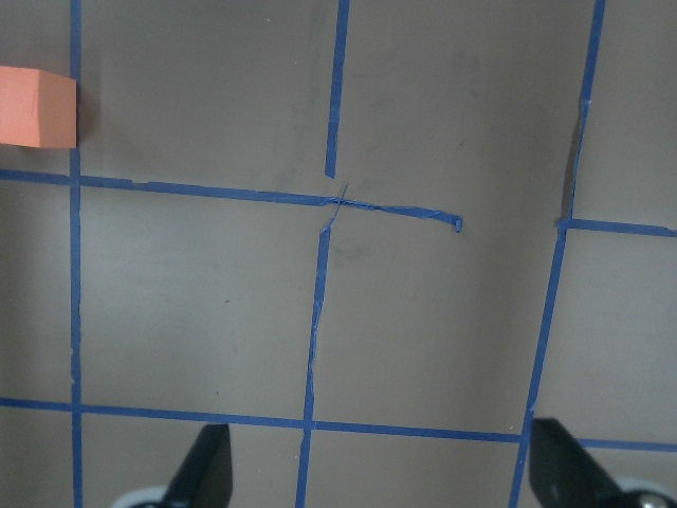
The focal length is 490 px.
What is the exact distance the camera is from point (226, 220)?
0.48 m

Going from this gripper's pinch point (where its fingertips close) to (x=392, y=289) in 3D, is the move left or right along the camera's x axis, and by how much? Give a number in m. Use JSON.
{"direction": "right", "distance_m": 0.042}

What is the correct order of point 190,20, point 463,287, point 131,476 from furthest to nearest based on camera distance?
point 131,476 > point 463,287 > point 190,20

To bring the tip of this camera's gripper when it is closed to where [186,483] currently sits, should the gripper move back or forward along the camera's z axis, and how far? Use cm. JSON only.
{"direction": "back", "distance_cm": 4.7}

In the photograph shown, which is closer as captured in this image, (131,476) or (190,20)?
(190,20)

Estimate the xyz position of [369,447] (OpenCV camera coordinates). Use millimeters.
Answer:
(32, 209, 535)

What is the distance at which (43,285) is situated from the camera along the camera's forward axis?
1.612 feet

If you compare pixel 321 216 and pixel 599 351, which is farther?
pixel 599 351

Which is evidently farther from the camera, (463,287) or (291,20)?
(463,287)

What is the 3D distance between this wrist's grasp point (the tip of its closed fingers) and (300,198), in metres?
0.34

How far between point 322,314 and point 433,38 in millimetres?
286

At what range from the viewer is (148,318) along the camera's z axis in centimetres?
50.1

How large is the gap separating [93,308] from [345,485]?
1.077 feet

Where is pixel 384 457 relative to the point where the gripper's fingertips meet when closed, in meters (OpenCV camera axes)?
(0.037, 0.163, 0.377)

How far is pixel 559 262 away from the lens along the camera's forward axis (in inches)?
19.69

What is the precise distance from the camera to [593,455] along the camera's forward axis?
544 millimetres

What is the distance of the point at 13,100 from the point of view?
1.311ft

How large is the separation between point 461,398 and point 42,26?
547 mm

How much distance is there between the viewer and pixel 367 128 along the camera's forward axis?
1.540ft

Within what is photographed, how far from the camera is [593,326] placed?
1.688 feet

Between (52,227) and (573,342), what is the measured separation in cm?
54.3

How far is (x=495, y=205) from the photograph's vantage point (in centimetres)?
48.7

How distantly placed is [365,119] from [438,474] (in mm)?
390

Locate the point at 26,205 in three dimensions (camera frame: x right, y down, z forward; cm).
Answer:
(-30.4, -4.9, 47.6)

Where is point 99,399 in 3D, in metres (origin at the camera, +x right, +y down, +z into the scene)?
(-0.253, 0.152, 0.517)

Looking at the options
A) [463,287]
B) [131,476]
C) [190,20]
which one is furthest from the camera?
[131,476]

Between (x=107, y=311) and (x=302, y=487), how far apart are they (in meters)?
0.28
